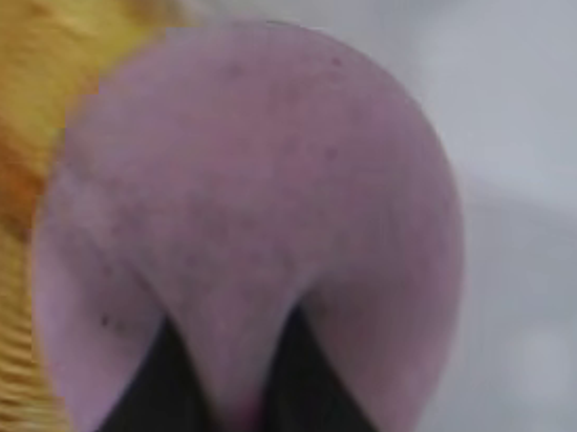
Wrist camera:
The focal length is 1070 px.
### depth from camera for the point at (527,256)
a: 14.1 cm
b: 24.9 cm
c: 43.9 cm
b

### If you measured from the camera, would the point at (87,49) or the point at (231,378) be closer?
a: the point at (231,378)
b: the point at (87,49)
a

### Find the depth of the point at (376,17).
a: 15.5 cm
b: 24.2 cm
b

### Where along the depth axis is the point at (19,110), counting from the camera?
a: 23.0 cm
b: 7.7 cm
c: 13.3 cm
a

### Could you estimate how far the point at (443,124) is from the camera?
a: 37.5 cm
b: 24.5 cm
b

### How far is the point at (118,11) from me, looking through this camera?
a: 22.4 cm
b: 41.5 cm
a

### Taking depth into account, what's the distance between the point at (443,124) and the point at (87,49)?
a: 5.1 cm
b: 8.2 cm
b

